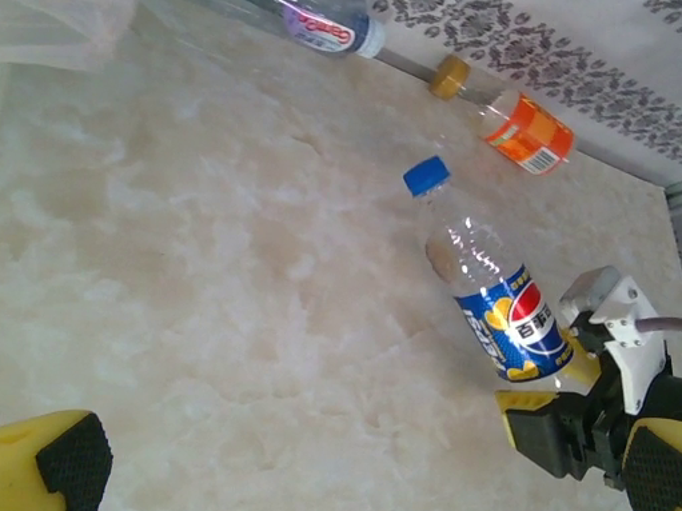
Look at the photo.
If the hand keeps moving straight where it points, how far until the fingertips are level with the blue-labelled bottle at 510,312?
0.236 meters
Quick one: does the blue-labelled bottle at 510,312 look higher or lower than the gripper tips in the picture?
higher
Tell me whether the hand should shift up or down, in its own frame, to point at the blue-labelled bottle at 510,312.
down
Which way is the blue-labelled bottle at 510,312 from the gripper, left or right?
right
